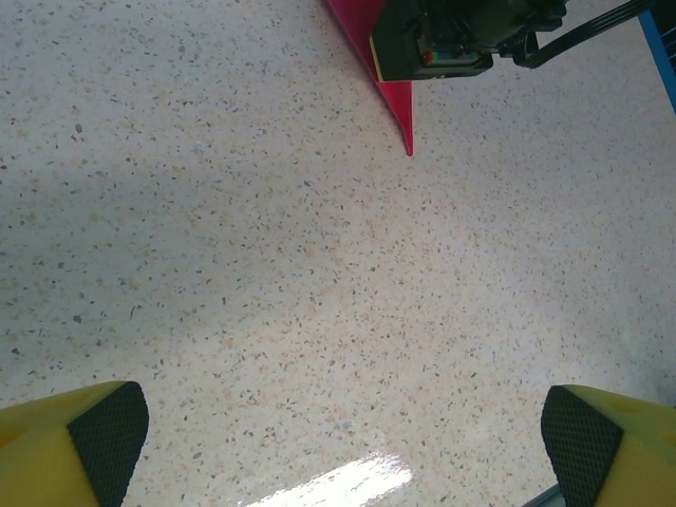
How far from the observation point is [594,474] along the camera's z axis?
7.5 centimetres

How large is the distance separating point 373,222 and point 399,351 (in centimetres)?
9.2

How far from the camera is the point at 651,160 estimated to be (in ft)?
1.646

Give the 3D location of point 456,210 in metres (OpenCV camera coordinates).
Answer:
(0.097, -0.035, 0.336)

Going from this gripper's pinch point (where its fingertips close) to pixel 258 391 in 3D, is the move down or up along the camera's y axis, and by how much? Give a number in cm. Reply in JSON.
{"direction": "down", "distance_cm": 4.5}

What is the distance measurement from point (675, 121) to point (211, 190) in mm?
635

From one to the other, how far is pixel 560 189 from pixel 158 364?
38.7 centimetres

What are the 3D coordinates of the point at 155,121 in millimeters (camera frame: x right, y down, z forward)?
(-110, -79, 246)

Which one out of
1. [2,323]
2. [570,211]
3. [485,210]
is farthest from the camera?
[570,211]

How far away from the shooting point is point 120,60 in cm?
24.6

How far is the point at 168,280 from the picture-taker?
0.228m

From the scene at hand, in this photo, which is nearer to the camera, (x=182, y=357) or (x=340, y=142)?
(x=182, y=357)

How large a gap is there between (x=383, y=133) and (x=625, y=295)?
302 millimetres

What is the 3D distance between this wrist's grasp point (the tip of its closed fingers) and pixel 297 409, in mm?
161

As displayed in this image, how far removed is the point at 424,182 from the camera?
1.077 ft

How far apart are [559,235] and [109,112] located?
37.9cm

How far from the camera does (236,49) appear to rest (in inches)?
11.12

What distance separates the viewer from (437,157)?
0.342 metres

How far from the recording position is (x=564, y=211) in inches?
15.75

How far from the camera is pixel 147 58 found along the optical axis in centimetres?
25.4

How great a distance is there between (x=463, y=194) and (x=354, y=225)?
112mm

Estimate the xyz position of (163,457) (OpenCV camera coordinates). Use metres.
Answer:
(-0.089, 0.104, 0.206)

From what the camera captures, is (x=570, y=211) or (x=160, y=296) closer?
(x=160, y=296)

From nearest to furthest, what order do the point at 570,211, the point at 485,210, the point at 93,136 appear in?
the point at 93,136 < the point at 485,210 < the point at 570,211

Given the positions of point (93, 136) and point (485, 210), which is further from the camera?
point (485, 210)

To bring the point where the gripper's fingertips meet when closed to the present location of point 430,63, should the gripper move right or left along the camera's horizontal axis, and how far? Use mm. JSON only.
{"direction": "right", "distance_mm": 54}

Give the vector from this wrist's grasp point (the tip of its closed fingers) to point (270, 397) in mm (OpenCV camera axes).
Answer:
(-40, 49, 144)
